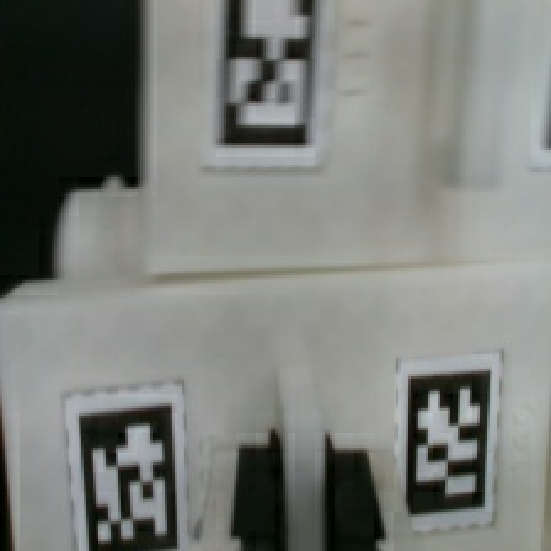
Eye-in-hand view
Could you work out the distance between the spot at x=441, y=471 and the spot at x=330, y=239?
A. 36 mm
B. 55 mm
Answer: A.
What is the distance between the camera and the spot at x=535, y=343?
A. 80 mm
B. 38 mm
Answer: A.
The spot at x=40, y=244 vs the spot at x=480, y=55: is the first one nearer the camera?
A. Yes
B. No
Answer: B.
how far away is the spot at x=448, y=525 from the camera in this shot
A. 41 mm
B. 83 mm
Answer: B.
